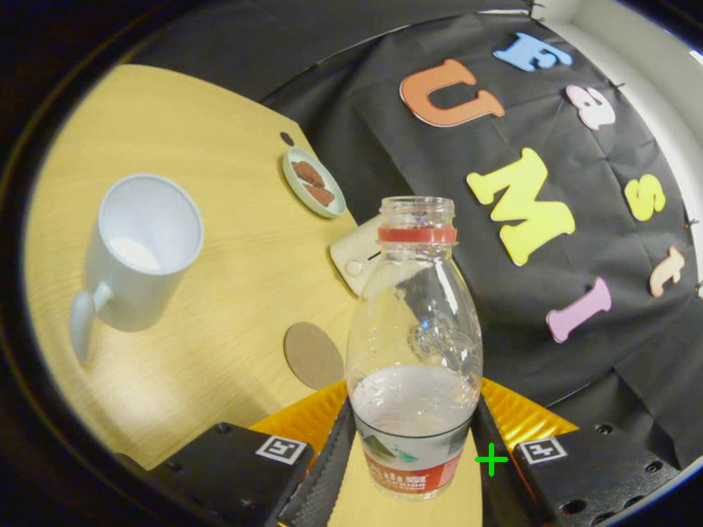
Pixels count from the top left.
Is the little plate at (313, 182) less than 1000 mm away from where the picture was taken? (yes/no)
Yes
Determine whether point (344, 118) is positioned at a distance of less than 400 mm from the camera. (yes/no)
No
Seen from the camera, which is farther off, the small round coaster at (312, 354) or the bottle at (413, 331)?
small round coaster
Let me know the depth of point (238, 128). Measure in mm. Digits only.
472
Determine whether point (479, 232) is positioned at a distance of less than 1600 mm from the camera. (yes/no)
Yes
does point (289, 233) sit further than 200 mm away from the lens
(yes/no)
Yes
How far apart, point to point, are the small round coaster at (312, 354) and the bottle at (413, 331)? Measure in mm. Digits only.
225
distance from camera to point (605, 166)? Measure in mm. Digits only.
568
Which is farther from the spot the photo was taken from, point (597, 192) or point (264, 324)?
point (597, 192)
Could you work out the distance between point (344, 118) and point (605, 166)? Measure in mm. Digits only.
935
